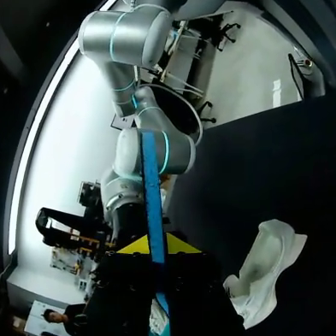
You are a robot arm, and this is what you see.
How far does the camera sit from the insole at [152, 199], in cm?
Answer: About 8.7 centimeters.
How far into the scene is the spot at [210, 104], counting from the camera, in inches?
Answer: About 98.0 inches.
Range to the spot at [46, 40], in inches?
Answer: About 80.7 inches.
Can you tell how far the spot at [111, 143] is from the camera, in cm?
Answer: About 297.0 centimeters.
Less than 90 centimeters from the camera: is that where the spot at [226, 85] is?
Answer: No.
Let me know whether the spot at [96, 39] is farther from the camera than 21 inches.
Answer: No.
